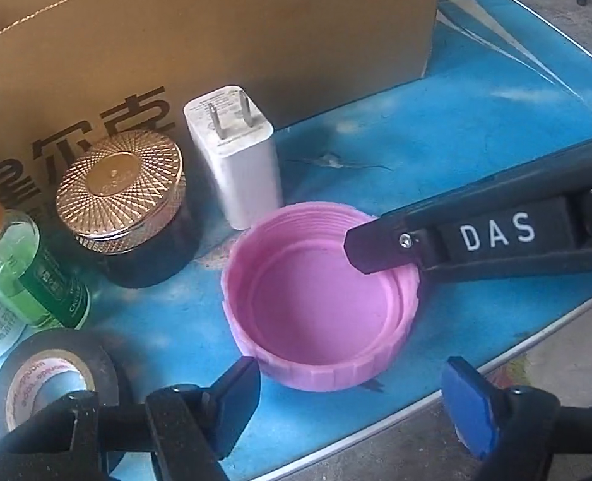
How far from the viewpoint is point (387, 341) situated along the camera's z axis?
147mm

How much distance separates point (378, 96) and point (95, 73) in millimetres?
163

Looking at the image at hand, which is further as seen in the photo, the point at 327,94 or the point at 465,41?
the point at 465,41

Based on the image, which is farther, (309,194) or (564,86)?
(564,86)

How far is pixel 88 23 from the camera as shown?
0.157 m

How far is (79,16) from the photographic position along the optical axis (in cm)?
15.3

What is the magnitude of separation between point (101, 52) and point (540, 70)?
10.85 inches

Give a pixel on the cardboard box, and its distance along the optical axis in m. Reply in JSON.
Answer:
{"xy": [219, 14], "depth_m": 0.183}

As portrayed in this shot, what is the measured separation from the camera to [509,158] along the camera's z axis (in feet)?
0.765

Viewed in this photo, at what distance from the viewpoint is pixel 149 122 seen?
20.8 centimetres

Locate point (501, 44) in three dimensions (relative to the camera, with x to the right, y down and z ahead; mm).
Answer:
(147, -146, 301)

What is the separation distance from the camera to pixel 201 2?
0.574 feet

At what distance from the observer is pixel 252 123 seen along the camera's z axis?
0.189m

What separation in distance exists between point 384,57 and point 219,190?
0.124 metres

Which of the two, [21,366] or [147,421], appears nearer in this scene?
[147,421]

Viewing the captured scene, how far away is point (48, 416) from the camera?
83mm

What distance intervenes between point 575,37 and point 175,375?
4.838 ft

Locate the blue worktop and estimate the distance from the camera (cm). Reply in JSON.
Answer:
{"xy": [503, 128], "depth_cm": 24.7}

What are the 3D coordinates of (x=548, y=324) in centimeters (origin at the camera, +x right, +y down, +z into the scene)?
(10.6, 3.5, 17.7)
